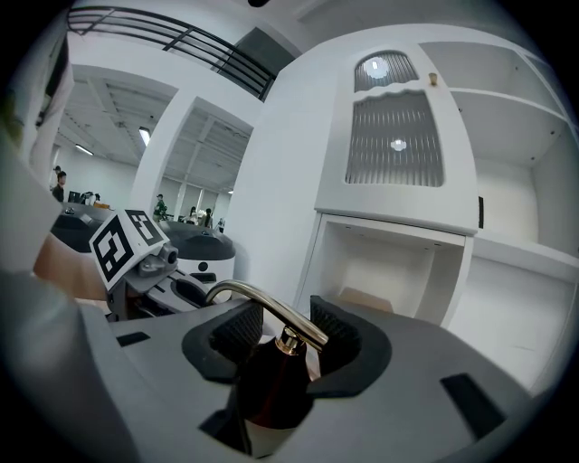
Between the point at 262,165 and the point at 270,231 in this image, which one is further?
the point at 262,165

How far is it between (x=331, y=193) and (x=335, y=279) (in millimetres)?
262

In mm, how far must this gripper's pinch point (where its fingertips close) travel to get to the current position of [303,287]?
215

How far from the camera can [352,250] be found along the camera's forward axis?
1.457 ft

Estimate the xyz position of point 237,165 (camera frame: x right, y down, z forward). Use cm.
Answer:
(-131.1, -158.8, 314.7)

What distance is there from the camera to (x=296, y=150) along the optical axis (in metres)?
0.807

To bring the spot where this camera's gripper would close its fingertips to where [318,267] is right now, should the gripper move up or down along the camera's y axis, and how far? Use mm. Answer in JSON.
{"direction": "down", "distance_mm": 36}

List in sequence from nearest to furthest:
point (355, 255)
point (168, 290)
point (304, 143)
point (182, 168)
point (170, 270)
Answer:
point (168, 290) → point (170, 270) → point (355, 255) → point (304, 143) → point (182, 168)

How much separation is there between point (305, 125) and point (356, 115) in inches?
27.01

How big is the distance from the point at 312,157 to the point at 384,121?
51.9 cm

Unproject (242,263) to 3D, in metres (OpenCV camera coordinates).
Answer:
(-0.376, 0.275, 1.031)

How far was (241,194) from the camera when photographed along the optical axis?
128.9 centimetres

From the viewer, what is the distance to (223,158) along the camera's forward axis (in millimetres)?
2811

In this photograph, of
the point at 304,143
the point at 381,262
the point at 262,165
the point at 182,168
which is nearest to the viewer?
the point at 381,262

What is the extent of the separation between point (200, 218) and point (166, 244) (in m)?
6.921

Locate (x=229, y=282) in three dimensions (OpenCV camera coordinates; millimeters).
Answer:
(-49, 44, 102)

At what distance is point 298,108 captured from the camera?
87.9 cm

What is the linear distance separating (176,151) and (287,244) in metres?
3.704

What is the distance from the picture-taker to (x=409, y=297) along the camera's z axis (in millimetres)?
301

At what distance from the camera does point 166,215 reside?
15.446ft

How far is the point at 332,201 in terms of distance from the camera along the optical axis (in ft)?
0.893

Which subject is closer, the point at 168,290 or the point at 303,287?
the point at 168,290

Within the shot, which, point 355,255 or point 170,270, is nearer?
point 170,270

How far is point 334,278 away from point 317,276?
103 millimetres

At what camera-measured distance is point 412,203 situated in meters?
0.169

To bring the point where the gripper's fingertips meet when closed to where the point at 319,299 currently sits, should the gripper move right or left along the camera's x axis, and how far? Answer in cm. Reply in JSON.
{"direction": "right", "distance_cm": 2.9}

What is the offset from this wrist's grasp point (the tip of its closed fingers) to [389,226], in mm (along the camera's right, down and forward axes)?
(178, -57, 97)
